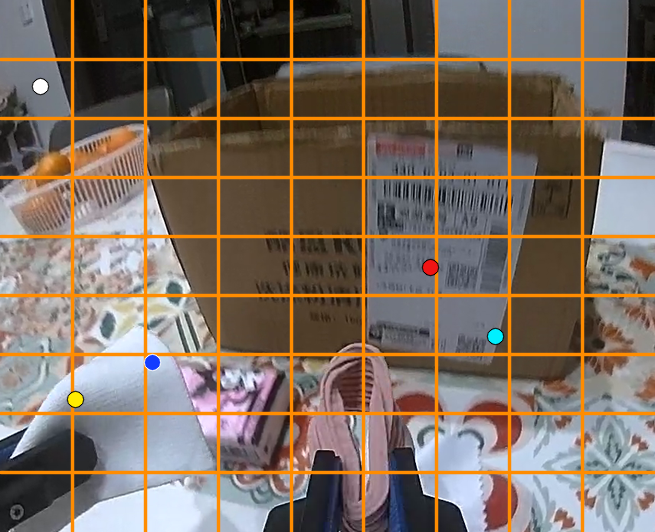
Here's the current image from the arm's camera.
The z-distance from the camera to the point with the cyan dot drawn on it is two hundred forty-one millimetres.
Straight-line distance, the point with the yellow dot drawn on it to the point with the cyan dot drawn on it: two hundred four millimetres.
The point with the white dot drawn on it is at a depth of one thousand eight hundred millimetres.
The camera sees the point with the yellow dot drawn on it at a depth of one hundred thirty-four millimetres.
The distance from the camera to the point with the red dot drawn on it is two hundred twenty-nine millimetres.
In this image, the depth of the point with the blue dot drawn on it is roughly one hundred fifty-three millimetres.
